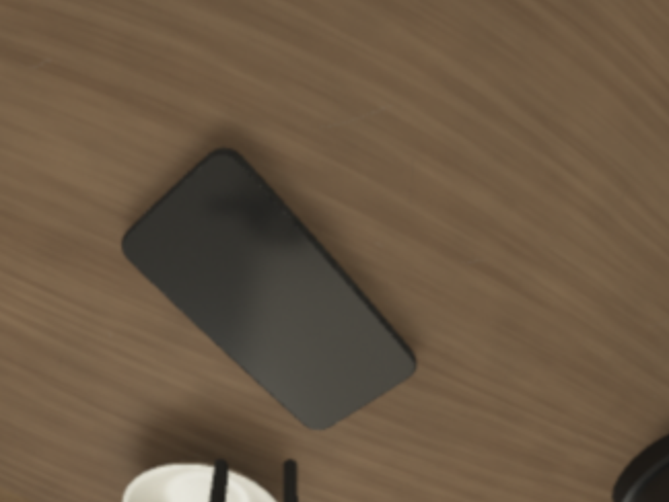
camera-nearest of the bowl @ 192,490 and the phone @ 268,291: The phone.
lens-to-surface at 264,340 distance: 24.7 centimetres.
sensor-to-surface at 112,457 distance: 28.3 centimetres.
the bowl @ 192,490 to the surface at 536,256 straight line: 24.4 centimetres.
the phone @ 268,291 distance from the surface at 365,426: 10.5 centimetres.
